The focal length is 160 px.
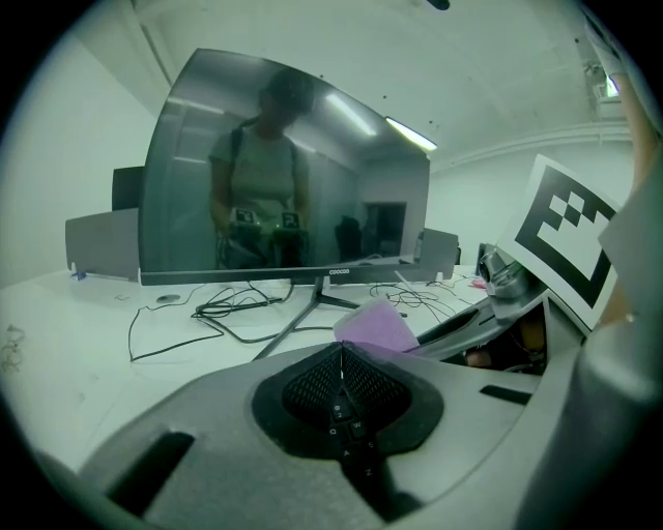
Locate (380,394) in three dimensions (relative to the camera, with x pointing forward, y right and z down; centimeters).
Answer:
(6.1, 2.1, 6.3)

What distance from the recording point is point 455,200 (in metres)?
2.653

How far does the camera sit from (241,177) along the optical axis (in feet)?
0.555

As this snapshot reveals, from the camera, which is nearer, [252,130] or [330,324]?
[252,130]

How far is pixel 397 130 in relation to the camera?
29.8 cm

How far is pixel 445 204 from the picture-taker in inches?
112.25

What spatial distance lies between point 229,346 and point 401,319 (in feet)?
0.800

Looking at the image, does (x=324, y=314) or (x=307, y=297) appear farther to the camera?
(x=307, y=297)

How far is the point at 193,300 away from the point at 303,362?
41.7 cm

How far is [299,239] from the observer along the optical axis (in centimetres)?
23.5

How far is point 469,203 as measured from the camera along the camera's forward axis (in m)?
2.396

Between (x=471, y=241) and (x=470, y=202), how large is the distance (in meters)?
0.778

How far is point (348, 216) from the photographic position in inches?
10.88

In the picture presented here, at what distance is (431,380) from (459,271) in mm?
1340

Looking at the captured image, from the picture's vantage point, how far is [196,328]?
215 millimetres

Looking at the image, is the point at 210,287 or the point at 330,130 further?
the point at 210,287

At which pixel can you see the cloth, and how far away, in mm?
(375, 326), 129 mm

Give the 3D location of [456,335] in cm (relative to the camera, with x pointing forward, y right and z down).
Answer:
(8.2, 7.8, 4.7)
